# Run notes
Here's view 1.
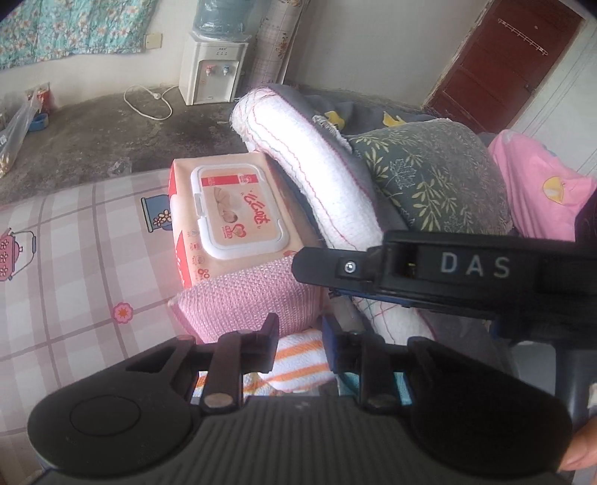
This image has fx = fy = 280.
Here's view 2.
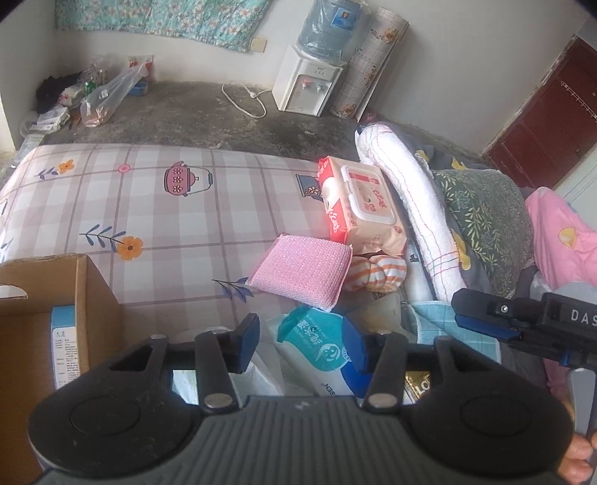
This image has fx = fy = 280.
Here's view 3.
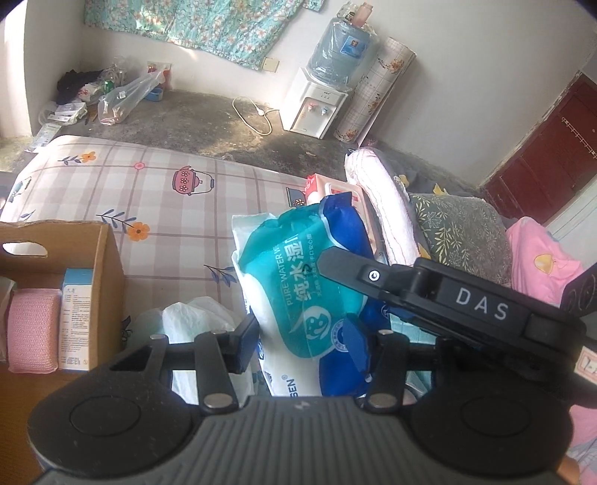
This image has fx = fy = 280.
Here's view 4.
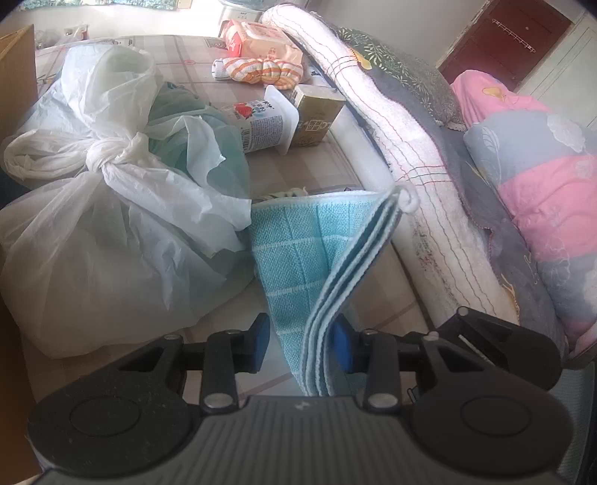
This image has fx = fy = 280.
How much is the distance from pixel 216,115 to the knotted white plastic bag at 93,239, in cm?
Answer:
11.3 centimeters
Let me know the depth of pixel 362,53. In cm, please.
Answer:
40.3 centimeters
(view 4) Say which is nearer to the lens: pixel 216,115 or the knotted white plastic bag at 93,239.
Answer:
The knotted white plastic bag at 93,239
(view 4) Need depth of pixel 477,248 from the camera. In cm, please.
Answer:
27.8 centimeters
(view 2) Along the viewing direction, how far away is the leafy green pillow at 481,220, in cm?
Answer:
42.6 centimeters
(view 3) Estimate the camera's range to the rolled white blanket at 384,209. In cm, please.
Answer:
50.0 centimeters
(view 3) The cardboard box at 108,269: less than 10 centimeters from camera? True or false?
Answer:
False
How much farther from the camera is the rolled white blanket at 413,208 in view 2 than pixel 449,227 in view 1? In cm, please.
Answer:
13.4 centimeters
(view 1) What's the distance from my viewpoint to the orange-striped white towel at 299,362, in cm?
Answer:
18.7 centimeters
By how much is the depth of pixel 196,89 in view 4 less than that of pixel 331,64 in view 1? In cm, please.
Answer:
122.1 centimeters
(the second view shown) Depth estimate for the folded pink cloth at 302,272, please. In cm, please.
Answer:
31.7 centimeters
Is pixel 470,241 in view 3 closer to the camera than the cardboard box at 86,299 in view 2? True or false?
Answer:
False
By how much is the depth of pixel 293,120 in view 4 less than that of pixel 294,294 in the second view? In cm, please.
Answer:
6.1 centimeters
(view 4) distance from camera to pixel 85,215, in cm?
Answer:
10.3 centimeters
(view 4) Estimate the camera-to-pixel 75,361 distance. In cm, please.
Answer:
12.6 centimeters
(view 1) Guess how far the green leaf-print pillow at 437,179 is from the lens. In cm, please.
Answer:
29.9 centimeters
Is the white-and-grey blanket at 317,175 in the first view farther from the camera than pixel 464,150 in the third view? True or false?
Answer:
False
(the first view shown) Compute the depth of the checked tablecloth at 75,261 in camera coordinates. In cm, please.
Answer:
21.6 centimeters
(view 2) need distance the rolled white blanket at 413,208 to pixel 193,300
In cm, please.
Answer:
34.9 centimeters
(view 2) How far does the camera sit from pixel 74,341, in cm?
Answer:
20.3 centimeters
